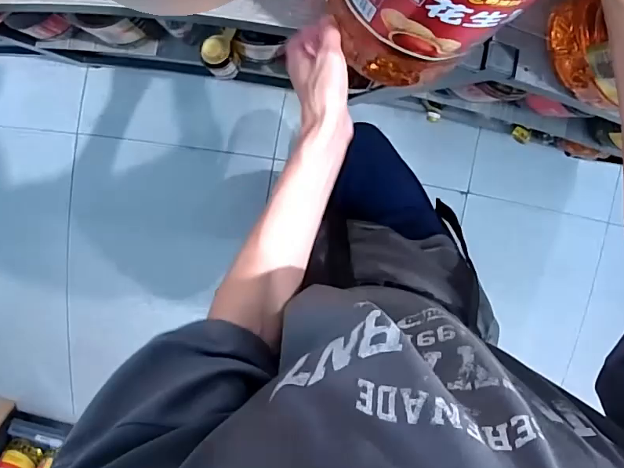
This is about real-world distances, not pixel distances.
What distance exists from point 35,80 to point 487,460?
1.568 meters

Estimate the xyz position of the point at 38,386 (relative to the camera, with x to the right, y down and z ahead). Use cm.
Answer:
(-99.3, 52.7, 145.9)

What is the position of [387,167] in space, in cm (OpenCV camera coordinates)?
(12.3, -11.0, 77.8)

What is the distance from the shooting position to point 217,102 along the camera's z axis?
52.36 inches

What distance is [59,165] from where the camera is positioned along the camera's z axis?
1.341m

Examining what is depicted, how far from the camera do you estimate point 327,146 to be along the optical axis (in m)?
0.418

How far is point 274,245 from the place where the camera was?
40.7 cm

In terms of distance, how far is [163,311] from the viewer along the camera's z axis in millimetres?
1429

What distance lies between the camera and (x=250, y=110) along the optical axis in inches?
53.51

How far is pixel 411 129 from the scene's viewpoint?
54.41 inches

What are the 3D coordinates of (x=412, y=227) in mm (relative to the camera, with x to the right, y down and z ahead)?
(132, -9, 626)

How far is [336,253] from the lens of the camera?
50.6cm

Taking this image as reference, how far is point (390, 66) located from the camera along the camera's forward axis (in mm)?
439

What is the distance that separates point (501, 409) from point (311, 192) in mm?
247
